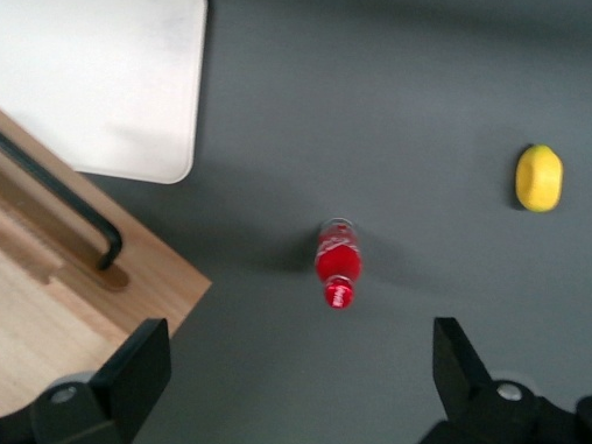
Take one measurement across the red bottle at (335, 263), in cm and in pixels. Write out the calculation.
Real size ≈ 5.1 cm
Opposite edges: (315, 268), (360, 259)
Apparent size = sqrt((360 - 315)^2 + (268 - 259)^2) = 46 px
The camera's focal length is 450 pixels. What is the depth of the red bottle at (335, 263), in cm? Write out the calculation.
Distance = focal length * real size / apparent size = 450 * 5.1 / 46 = 49.9 cm
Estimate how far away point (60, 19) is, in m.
0.58
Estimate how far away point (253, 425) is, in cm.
68.5
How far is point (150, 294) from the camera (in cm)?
38.1
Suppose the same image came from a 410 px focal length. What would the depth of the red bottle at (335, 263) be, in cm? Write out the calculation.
Distance = focal length * real size / apparent size = 410 * 5.1 / 46 = 45.5 cm
